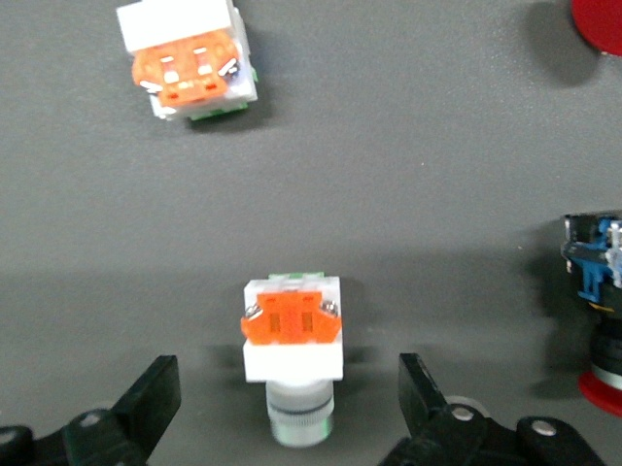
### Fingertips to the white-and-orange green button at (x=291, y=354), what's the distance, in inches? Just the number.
1.2

